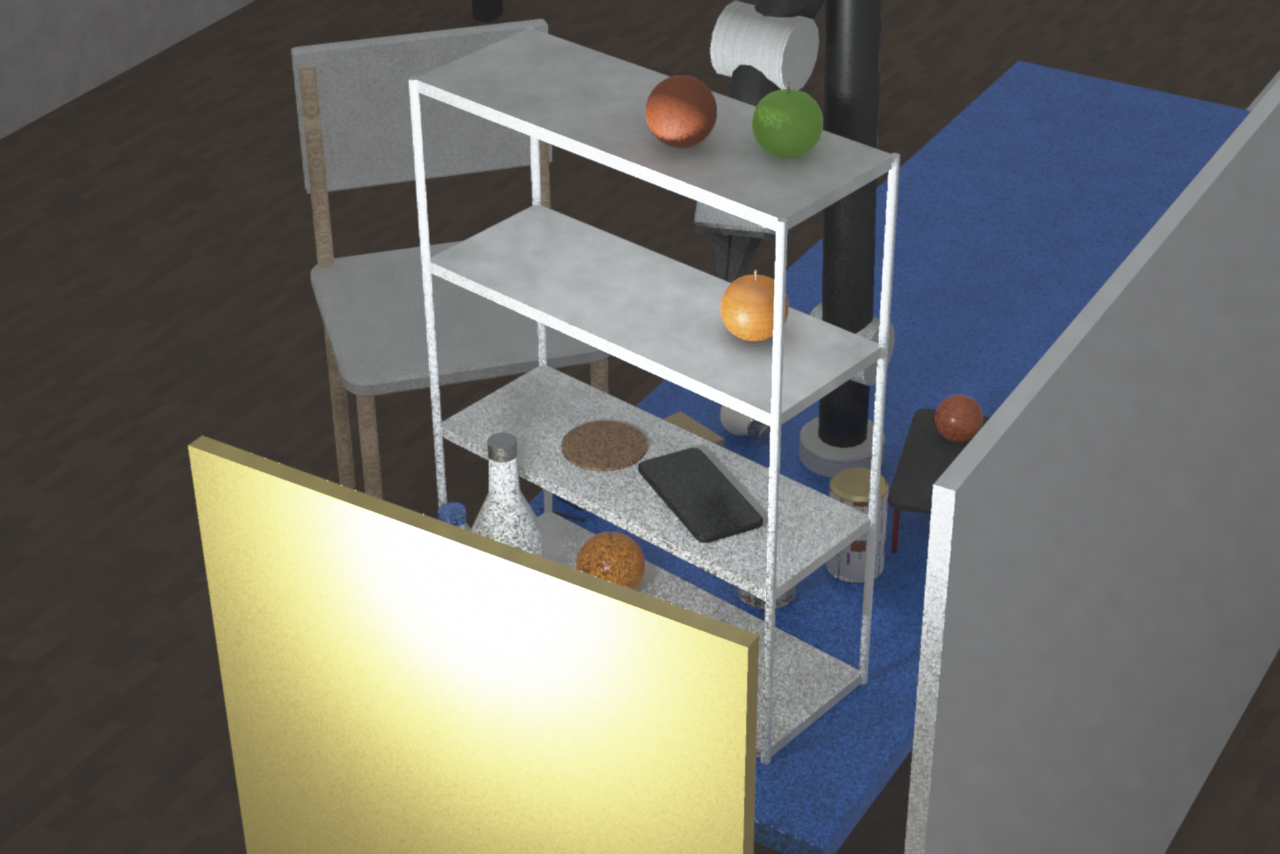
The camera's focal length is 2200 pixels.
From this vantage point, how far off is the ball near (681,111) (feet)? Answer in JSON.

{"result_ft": 6.6}

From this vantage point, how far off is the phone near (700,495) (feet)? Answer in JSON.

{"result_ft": 7.5}

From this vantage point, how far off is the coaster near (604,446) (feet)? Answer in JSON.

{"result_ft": 7.7}

